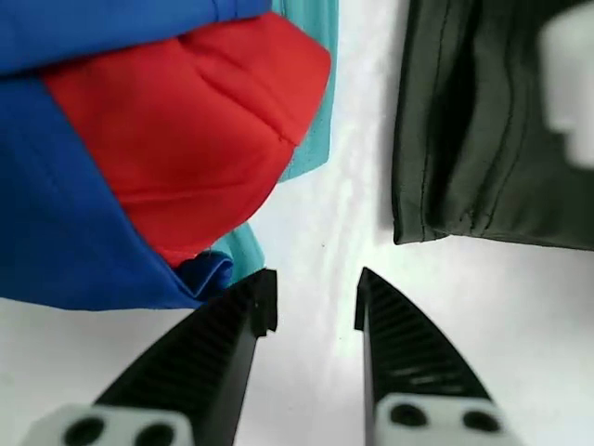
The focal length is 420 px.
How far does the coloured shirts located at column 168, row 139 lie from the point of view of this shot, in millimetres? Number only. 123
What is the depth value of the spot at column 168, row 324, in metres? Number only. 0.201
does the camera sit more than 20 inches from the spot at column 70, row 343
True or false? false
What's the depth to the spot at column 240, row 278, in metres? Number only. 0.175
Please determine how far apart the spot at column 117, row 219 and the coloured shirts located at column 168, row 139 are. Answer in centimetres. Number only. 2.8
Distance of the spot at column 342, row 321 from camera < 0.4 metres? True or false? true
